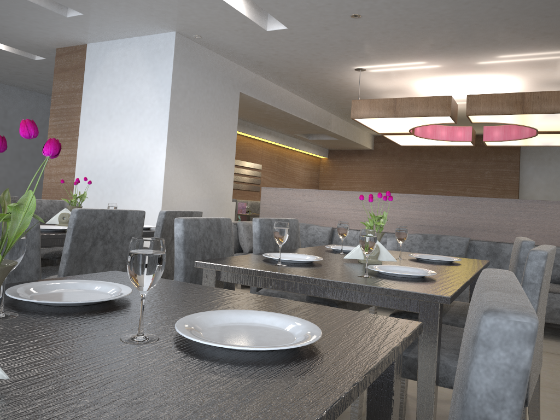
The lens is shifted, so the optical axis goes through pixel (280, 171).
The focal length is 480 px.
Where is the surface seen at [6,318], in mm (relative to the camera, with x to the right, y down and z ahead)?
(-411, 220, 726)

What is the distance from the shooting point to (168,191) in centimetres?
486

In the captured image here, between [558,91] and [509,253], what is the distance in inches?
71.7

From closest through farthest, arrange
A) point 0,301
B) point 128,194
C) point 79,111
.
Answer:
point 0,301 → point 128,194 → point 79,111

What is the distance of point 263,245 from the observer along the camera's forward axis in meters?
2.25

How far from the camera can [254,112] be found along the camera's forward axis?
729cm

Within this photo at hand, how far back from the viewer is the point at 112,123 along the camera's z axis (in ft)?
17.0

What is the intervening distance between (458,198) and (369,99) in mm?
1724

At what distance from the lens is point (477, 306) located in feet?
1.47

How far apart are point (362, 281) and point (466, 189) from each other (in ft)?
30.7

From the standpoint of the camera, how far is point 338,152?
1135cm

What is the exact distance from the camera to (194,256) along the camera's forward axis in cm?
176

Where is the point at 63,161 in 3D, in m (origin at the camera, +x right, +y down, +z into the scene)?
(-2.48, -0.12, 5.52)

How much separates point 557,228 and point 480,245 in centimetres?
64

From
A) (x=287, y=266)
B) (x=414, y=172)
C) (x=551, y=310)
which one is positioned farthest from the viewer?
(x=414, y=172)

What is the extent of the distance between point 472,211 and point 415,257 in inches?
106

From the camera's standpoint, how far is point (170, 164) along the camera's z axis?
16.0 feet

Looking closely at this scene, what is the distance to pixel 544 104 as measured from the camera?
15.8ft

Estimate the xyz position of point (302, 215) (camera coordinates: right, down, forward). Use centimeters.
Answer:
(24, 47, 520)

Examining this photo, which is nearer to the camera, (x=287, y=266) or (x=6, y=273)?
(x=6, y=273)

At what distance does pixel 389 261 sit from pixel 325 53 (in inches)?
148

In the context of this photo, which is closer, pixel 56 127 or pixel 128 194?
pixel 128 194

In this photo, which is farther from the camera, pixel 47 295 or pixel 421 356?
pixel 421 356
